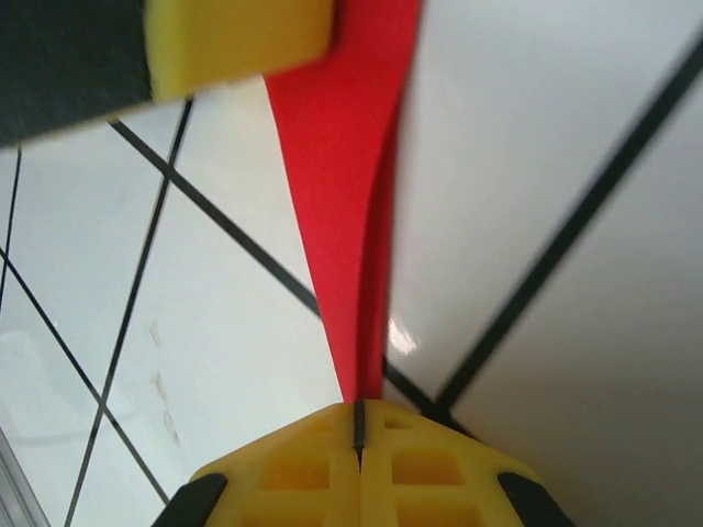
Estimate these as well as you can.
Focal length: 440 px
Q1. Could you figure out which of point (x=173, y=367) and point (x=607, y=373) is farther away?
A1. point (x=173, y=367)

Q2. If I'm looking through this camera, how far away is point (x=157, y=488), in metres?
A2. 0.150m

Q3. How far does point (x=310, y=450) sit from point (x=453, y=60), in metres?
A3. 0.072m

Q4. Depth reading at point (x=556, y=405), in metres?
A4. 0.073m

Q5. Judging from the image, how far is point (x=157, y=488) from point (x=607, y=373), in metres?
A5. 0.148m

